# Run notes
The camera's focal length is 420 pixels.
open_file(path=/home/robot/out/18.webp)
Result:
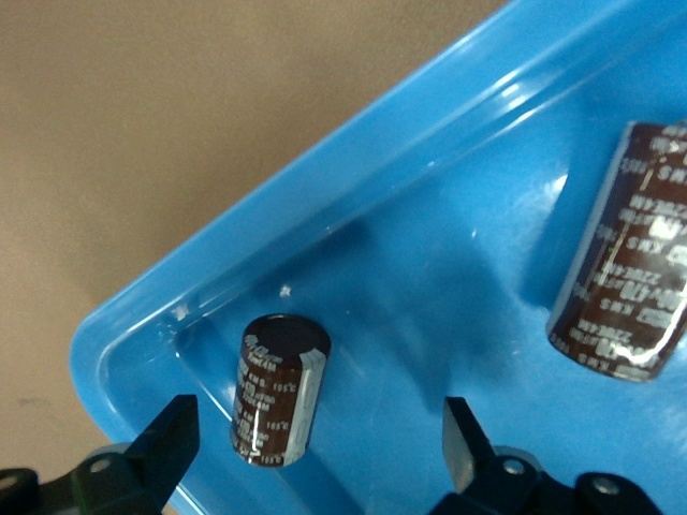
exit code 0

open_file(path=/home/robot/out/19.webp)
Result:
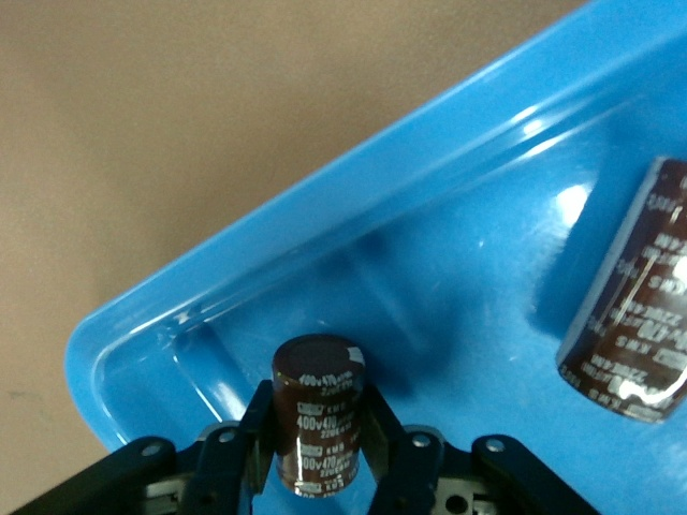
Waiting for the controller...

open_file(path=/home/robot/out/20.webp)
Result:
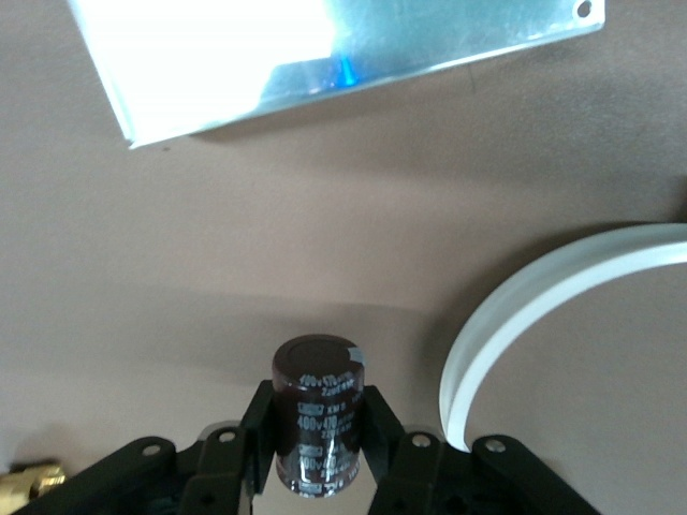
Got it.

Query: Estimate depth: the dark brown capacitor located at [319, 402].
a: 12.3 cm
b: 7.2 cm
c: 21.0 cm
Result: a
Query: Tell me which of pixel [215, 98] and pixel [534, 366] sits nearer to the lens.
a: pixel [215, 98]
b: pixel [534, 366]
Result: a
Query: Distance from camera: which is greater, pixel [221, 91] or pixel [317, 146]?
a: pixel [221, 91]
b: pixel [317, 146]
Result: b
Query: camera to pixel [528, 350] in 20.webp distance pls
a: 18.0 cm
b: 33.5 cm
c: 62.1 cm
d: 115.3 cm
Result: a
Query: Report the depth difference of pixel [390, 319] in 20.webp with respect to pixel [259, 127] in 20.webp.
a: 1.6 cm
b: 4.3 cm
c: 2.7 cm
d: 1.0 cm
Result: c
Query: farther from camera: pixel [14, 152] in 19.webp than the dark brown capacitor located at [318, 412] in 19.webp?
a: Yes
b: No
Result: a
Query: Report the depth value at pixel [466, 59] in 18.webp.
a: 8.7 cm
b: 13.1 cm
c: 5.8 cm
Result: a
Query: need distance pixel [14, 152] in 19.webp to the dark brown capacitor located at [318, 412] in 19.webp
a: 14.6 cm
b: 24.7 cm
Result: a
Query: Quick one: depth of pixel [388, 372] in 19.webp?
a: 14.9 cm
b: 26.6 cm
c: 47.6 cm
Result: a
